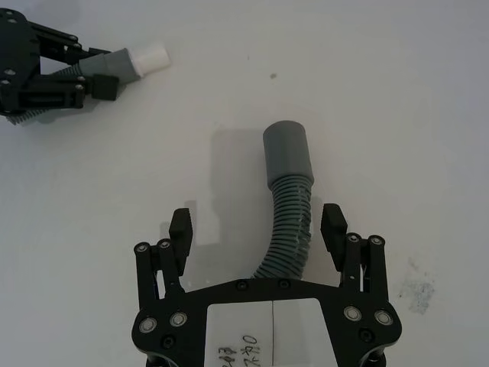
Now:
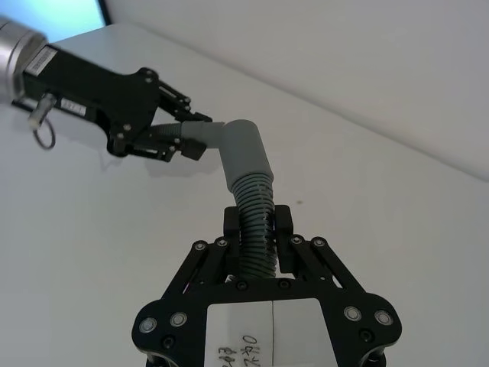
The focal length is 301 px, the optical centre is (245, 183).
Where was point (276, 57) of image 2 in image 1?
out of view
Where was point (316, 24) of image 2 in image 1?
out of view
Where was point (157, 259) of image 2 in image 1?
[100, 182]
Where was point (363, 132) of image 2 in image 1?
out of view
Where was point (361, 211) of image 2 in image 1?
[355, 69]
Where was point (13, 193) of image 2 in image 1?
out of view
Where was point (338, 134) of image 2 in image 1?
out of view
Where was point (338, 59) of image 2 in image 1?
out of view
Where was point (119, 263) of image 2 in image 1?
[50, 198]
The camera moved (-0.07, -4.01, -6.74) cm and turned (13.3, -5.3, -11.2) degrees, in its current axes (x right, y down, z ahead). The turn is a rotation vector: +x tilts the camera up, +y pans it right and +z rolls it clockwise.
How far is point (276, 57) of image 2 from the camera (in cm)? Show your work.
In image 1: out of view, so can't triangulate
Estimated depth ≈ 38.7 cm
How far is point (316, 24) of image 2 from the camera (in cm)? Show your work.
In image 1: out of view, so can't triangulate
Estimated depth ≈ 31.9 cm
